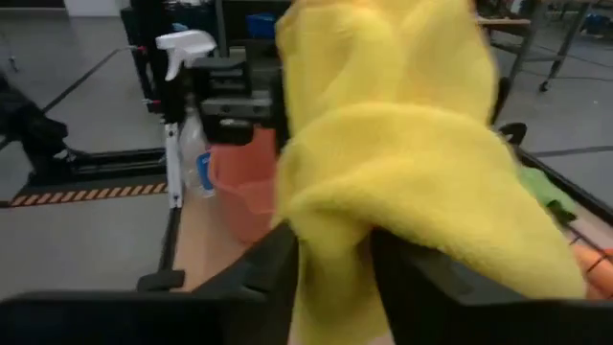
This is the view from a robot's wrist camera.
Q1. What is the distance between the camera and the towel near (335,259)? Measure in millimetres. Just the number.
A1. 93

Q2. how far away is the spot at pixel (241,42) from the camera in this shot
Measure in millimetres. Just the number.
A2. 2731

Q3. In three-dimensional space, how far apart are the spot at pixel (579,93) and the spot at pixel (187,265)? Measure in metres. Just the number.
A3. 4.280

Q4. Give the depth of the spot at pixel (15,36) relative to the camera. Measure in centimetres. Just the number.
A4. 416.3

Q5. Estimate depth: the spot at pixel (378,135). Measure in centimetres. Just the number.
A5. 9.3

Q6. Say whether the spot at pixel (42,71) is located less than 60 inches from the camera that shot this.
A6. no

